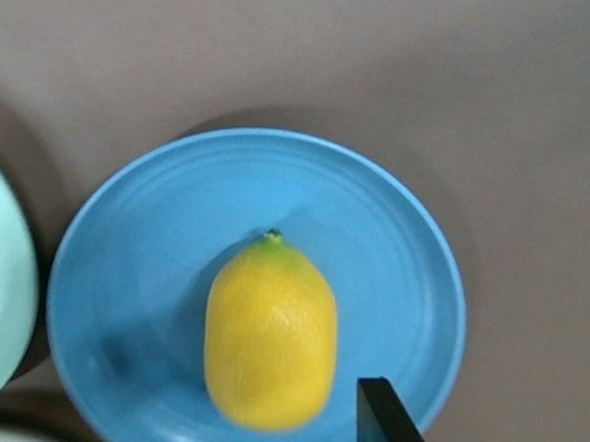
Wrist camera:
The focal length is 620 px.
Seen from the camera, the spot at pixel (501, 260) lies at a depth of 32.9 cm.
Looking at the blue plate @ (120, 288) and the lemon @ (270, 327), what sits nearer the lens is the lemon.
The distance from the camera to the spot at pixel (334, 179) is 29.8 cm.
